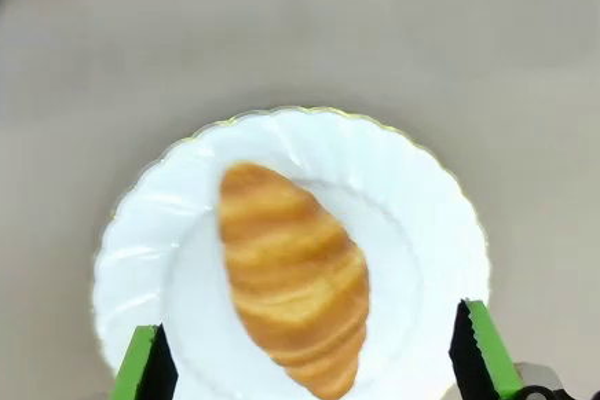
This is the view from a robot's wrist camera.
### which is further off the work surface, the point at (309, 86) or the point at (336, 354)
point at (336, 354)

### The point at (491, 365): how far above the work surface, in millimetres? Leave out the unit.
170

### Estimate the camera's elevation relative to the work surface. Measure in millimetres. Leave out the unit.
256

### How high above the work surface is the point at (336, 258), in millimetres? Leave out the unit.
38

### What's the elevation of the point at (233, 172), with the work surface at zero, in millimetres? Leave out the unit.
24

